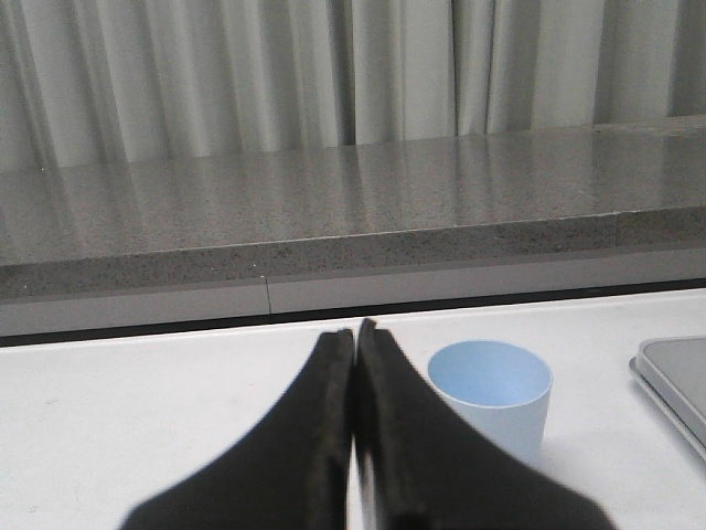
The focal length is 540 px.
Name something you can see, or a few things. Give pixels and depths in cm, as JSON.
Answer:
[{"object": "cup", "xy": [494, 389], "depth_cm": 37.2}]

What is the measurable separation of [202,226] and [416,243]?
0.253 metres

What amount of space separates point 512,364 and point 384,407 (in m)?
0.299

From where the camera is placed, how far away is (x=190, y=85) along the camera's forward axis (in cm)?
108.4

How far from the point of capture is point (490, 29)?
1.105 metres

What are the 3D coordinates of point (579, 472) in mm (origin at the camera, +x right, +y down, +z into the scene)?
(148, 152, 358)

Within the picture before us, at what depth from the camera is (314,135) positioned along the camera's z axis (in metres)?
1.169

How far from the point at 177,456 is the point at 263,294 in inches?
8.42

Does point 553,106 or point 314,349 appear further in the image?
point 553,106

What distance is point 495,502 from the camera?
6.0 centimetres

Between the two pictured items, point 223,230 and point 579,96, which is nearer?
point 223,230

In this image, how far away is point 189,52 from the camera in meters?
1.063

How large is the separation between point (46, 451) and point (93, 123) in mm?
880

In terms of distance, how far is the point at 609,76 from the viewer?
46.12 inches

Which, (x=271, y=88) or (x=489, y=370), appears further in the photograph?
(x=271, y=88)

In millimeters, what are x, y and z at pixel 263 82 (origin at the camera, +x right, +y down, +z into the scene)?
(-183, -319, 1096)

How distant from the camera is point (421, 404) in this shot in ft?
0.281

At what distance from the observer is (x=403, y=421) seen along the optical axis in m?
0.080
